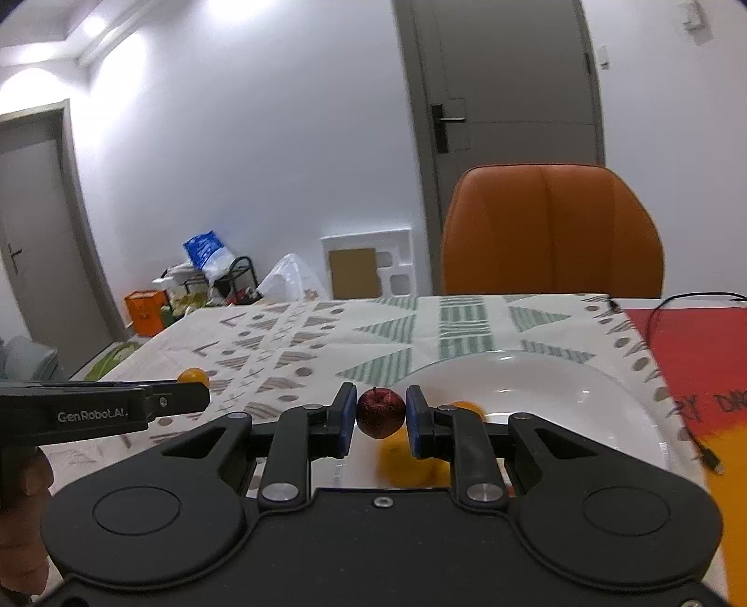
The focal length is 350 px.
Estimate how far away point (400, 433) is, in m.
0.21
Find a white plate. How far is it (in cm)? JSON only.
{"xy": [577, 397], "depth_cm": 22.9}
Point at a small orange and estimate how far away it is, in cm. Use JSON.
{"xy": [193, 374], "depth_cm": 19.5}
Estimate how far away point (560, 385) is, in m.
0.24
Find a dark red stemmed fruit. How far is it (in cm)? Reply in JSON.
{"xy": [379, 413], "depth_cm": 11.8}
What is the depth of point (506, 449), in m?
0.08
